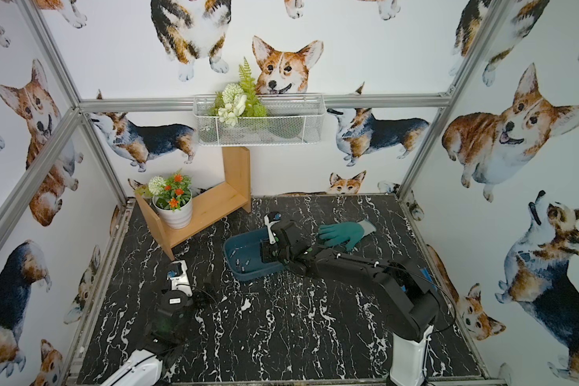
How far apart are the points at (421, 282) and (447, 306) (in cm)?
52.6
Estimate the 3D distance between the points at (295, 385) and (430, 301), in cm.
45.3
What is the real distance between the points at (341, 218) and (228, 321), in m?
0.60
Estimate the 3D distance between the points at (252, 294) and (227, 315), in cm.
10.4
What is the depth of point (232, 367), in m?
0.82
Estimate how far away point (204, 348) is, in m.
0.85
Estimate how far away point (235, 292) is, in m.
0.97
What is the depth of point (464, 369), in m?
0.81
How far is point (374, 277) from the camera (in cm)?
53.1
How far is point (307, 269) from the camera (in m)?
0.71
